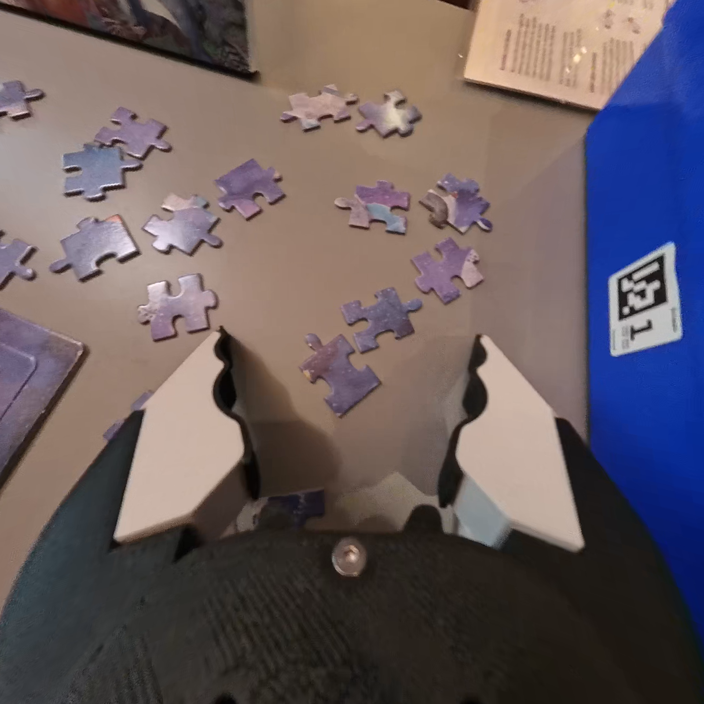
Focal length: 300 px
(1) Work out how far the spot at pixel (467, 85) is from the camera's viewpoint. I need it in mm. Leave out the unit.
Solution: 193
(2) how far is it the spot at pixel (605, 71) to the spot at pixel (374, 525)
I need it in mm. Leave out the unit.
Solution: 315
(3) distance camera the spot at pixel (480, 171)
I need it in mm. Leave out the unit.
Solution: 178
(4) Of the two, the spot at pixel (374, 525) and the spot at pixel (437, 12), which one is farther back?
Solution: spot at pixel (437, 12)
(5) The spot at pixel (605, 71) closer than 400 millimeters to the lens?
Solution: Yes.
